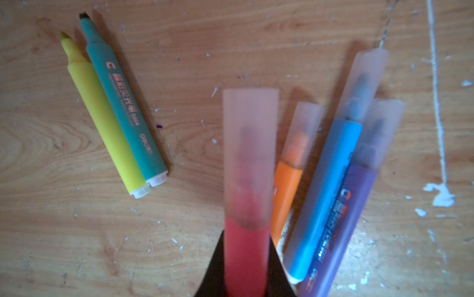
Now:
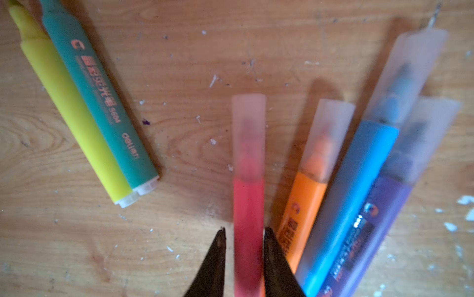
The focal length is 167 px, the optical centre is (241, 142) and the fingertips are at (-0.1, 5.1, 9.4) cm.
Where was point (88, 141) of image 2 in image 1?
[112, 140]
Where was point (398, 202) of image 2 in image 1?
[366, 185]
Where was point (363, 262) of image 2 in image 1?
[342, 243]
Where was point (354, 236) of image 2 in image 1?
[334, 219]
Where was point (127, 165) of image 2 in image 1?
[142, 160]
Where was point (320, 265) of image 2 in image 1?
[305, 247]
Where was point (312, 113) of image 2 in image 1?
[292, 115]
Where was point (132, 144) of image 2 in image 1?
[148, 143]
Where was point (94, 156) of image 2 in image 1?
[116, 153]
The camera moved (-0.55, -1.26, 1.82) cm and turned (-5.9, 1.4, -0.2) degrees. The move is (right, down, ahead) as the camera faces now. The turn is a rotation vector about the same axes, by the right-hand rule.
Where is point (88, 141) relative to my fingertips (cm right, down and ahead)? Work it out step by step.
Match in image 1: (112, 140)
Lens distortion: small
With the camera's turn undone = (112, 140) rotated by (5.9, -1.4, 0.2) degrees = (104, 122)
Shift in y = 122 - 141 = -19 px
Pixels from centre = 122 - 142 = -20 px
Depth = (focal length · move down - pixels from centre · move ahead) / shift = (167 · (-1.26) - (-20) · 1.82) / (-19) = (-210.42 - (-36.4)) / (-19) = -174.02 / (-19) = 9.2 cm
Right of the camera = (x - centre x) · depth / focal length = (88 - 241) · 9.2 / 167 = -8.4 cm
Down from the camera = (y - centre y) · depth / focal length = (141 - 142) · 9.2 / 167 = -0.1 cm
From the fingertips = (right, down, depth) - fingertips = (-8.4, -0.1, 9.2) - (-0.1, 5.1, 9.4) = (-8.3, -5.2, -0.2) cm
Would the fingertips close on that exact spot? no
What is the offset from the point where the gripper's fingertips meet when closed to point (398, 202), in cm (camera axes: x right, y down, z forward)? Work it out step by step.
Match in image 1: (366, 185)
Lens distortion: small
With the camera's turn undone = (366, 185) rotated by (5.9, -1.4, 0.2) degrees = (357, 167)
Shift in x = 357 - 398 = -41 px
Pixels from centre = 357 - 241 = 116 px
Depth = (focal length · move right - pixels from centre · move ahead) / shift = (167 · (-0.55) - 116 · 1.82) / (-41) = (-91.85 - 211.12) / (-41) = -302.97 / (-41) = 7.4 cm
Right of the camera ≈ 7.0 cm
Down from the camera ≈ 2.5 cm
From the fingertips = (right, down, depth) - fingertips = (7.0, 2.5, 7.4) - (-0.1, 5.1, 9.4) = (7.1, -2.6, -2.0) cm
Would the fingertips close on that exact spot? no
